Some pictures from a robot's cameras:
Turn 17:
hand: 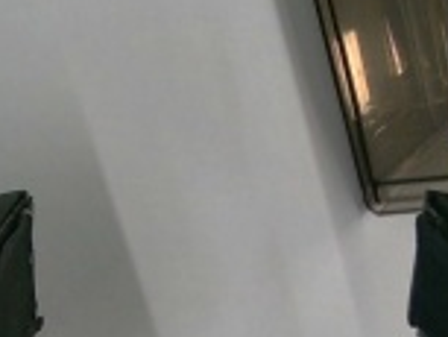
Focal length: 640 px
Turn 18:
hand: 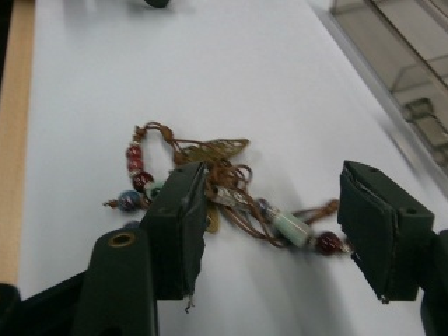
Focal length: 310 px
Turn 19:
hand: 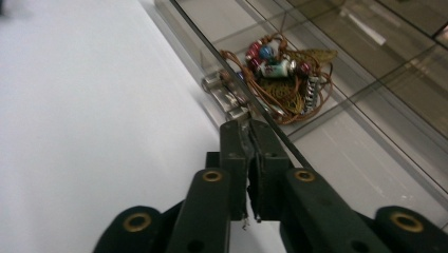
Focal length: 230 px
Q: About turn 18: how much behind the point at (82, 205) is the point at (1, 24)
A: 148 mm.
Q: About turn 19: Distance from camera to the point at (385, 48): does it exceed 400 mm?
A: No.
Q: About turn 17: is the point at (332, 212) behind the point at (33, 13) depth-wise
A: Yes.
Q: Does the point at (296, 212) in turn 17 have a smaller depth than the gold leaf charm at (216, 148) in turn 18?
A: No.
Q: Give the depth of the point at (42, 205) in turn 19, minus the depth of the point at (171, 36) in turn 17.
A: -32 mm.
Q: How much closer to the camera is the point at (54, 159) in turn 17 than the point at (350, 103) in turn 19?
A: 33 mm.
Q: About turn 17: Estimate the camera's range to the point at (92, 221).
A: 117 mm.
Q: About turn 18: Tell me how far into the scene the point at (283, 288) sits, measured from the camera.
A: 120 mm.
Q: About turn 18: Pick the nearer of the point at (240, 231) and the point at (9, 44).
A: The point at (240, 231).
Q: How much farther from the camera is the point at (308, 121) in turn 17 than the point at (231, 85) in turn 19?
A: 64 mm.
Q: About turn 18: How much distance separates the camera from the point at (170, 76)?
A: 185 mm.
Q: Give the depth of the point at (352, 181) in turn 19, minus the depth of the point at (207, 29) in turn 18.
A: -81 mm.
